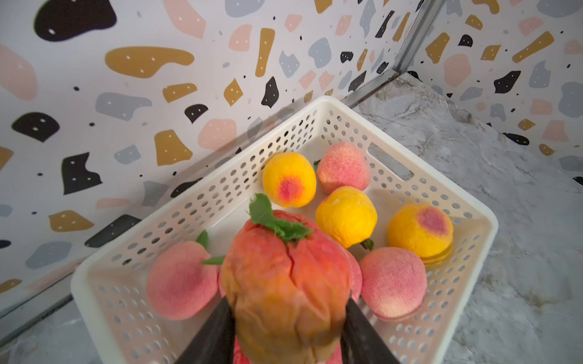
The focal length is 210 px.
Should the camera swing left or right to carry the round pink-blushed peach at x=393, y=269 away from the centre of the view?
left
To centre the round pink-blushed peach in the frame, would a right or left pan of the camera help?
right
